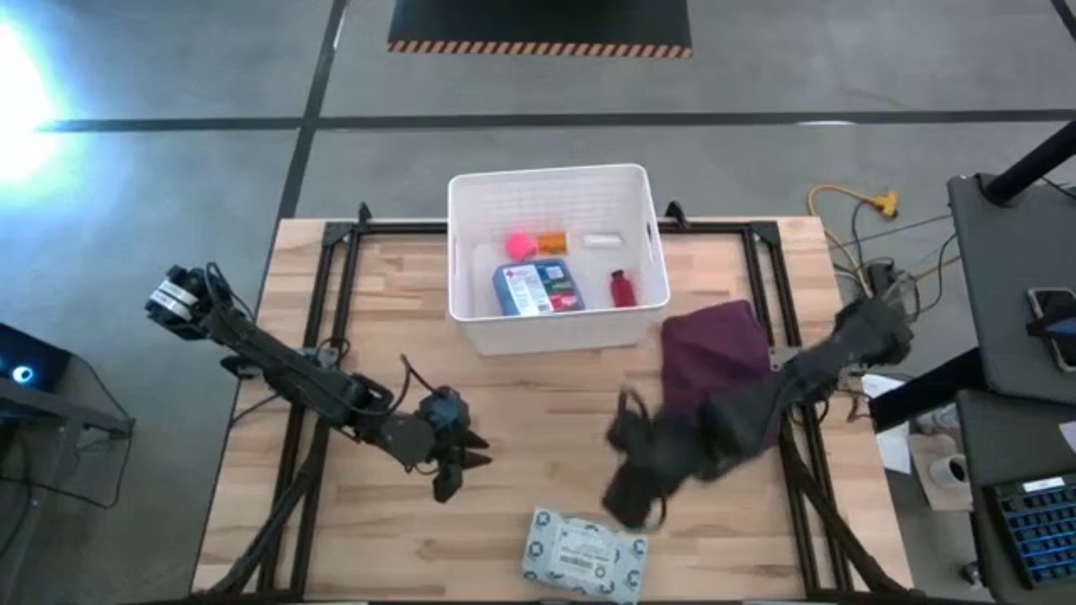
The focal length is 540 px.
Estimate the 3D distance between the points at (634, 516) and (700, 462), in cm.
12.9
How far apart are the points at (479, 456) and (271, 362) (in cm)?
33.6
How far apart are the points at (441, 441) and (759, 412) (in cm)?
43.8
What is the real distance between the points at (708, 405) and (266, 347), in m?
0.55
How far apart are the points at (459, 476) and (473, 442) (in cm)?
11.4
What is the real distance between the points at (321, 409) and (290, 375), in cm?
6.0
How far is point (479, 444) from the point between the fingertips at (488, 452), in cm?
1.9
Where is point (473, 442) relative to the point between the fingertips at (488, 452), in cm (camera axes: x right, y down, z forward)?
-2.4, -1.7, -0.4
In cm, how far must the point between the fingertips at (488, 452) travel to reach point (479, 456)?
3.2
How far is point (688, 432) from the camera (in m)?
0.61
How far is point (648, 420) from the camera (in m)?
0.71
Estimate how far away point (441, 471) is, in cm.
76.6
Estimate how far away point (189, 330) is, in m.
0.67
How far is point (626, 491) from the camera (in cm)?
68.0
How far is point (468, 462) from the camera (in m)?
0.83
